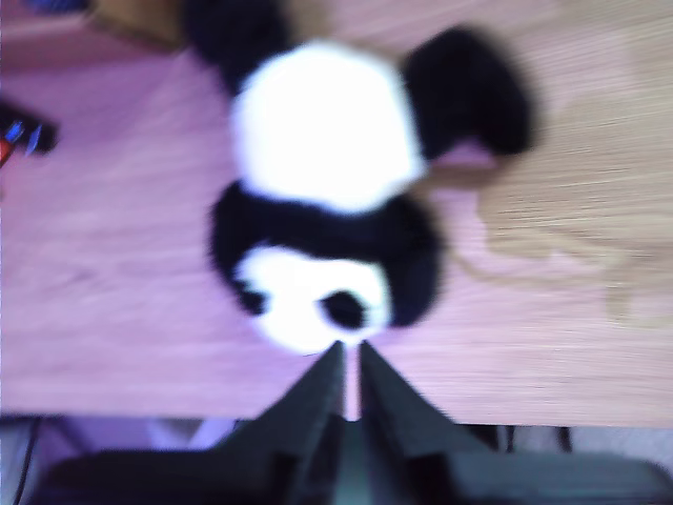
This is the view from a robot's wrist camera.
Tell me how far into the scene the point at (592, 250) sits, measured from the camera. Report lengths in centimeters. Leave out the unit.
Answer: 23.8
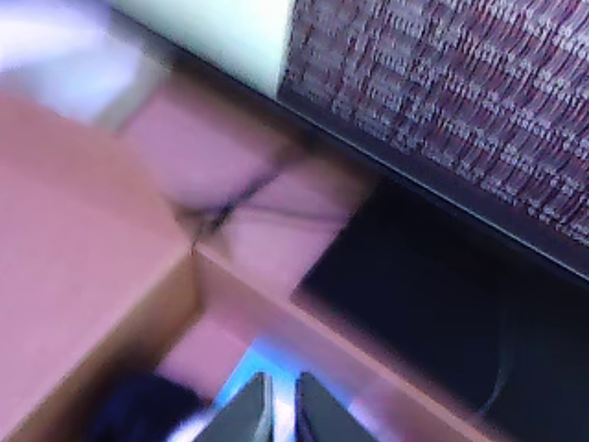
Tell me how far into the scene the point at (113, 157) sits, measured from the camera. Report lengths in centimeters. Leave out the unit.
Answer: 42.7
